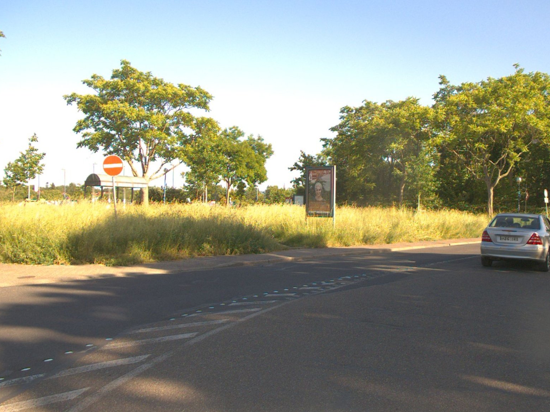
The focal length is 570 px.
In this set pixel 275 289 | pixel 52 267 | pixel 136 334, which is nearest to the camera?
pixel 136 334

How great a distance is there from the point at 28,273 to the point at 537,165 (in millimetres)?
47086

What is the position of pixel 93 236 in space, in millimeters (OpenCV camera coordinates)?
(-4820, 766, 15547)

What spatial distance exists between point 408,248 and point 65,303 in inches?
604

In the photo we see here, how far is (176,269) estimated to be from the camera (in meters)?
13.9

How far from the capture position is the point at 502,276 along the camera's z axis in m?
13.0

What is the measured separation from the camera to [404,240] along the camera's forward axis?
24.8 meters

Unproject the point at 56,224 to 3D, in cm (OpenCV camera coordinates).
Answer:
(-633, 51, 1699)

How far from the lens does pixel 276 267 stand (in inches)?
577

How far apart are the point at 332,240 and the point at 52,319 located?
14.8 m

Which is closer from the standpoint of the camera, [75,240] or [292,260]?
[75,240]

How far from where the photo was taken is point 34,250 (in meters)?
15.2

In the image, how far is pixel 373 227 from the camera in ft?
77.4

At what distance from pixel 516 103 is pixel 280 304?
36.1m

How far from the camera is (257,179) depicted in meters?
54.8

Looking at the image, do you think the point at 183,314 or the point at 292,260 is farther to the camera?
the point at 292,260

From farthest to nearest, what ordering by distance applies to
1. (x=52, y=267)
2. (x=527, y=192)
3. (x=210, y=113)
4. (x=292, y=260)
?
(x=527, y=192), (x=210, y=113), (x=292, y=260), (x=52, y=267)

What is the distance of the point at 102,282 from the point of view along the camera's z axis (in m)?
11.6

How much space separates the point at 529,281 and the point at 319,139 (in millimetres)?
47624

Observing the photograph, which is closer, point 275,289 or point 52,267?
point 275,289

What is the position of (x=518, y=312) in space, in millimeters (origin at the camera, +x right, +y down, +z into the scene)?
(3840, 1600, 8868)

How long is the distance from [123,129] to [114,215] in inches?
1061

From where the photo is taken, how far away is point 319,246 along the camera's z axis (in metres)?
20.7
